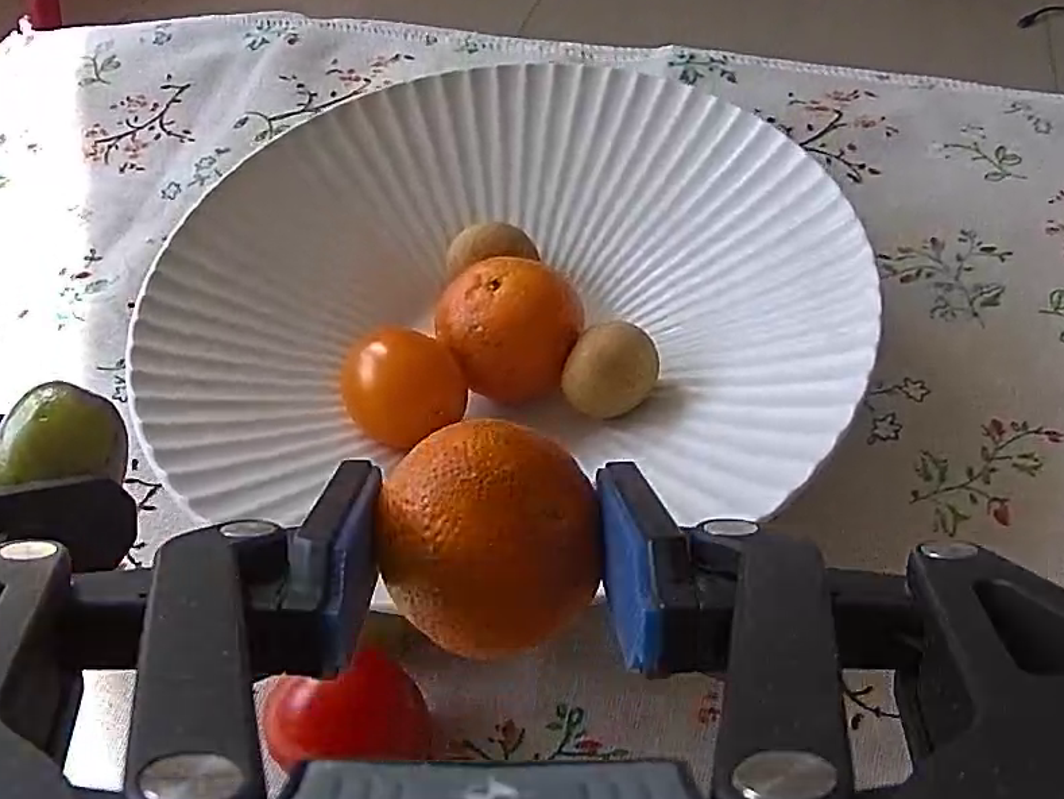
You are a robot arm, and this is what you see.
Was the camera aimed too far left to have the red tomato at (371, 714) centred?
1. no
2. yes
1
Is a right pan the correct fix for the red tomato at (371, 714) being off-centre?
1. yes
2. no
2
